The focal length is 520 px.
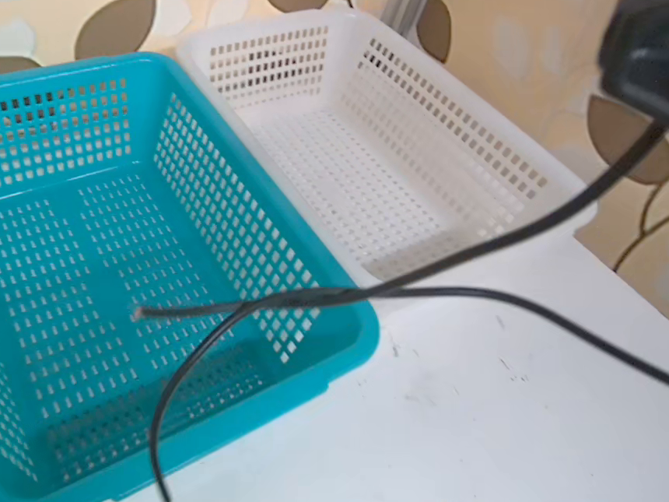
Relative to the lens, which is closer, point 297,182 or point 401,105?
point 297,182

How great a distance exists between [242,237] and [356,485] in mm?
195

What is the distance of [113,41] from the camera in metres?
0.537

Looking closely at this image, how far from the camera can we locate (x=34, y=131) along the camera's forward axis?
1.413 ft

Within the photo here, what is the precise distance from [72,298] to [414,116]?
41.5 cm

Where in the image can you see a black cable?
[462,292]

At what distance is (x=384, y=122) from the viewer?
0.652 m

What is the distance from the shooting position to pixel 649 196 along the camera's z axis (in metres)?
0.677

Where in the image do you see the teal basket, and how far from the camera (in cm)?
(24,84), 40.4 cm

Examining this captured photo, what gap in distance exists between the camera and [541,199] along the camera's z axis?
0.549m

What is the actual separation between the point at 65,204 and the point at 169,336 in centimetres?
17.1

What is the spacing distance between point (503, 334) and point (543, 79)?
1.083 ft

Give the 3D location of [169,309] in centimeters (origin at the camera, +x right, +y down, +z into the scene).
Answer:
(-13.9, 4.6, 42.0)

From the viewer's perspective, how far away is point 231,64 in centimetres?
56.8

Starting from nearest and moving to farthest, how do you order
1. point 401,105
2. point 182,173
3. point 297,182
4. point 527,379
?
point 182,173, point 527,379, point 297,182, point 401,105

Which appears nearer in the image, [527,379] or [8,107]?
[8,107]

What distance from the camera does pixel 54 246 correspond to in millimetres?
428

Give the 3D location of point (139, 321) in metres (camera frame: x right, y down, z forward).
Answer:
(-0.164, 0.056, 0.413)

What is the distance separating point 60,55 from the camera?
19.79 inches
